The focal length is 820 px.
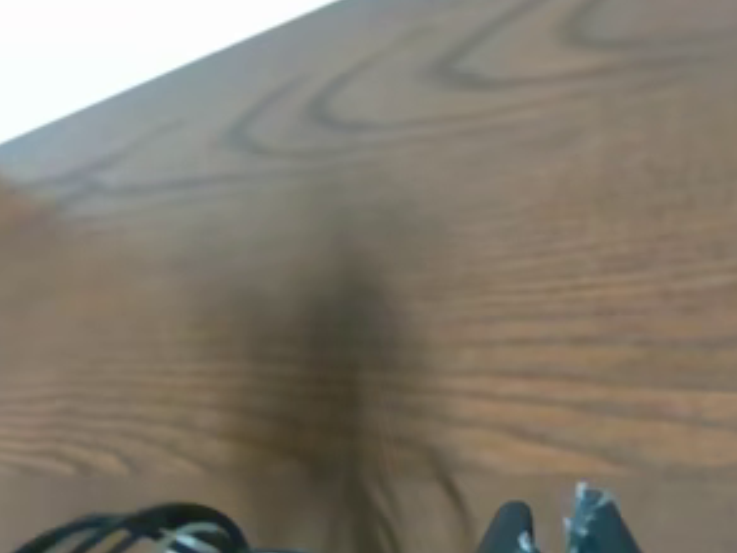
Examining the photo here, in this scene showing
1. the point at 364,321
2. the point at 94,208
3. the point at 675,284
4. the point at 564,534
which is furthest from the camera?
the point at 94,208

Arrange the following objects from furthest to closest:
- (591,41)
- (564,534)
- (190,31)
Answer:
1. (190,31)
2. (591,41)
3. (564,534)

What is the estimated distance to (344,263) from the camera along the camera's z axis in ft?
1.610

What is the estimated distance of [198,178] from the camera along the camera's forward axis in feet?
2.109

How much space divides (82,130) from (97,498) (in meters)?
0.389

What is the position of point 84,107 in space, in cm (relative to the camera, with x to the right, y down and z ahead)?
(-25.9, -15.9, 83.6)

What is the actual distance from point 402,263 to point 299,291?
80 millimetres

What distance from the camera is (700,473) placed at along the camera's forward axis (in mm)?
296

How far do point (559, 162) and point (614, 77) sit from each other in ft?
0.173

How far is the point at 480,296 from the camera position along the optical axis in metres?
0.408

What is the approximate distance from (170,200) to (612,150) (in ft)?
1.230

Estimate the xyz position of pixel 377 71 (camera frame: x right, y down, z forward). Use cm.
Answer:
(0.8, -13.3, 54.2)

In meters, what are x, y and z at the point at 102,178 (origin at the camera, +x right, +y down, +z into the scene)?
(-0.218, -0.083, 0.750)

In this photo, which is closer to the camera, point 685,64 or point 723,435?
point 723,435

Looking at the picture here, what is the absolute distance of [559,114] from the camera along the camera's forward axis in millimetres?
420

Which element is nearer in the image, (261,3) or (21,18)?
(261,3)

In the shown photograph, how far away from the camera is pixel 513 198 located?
41.9 cm

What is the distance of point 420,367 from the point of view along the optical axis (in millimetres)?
417

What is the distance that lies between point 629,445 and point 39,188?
66.8 centimetres

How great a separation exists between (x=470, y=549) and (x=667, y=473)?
97 mm

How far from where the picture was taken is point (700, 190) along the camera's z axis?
34.4 centimetres

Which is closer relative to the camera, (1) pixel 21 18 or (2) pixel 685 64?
(2) pixel 685 64

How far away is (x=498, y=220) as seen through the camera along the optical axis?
420 millimetres
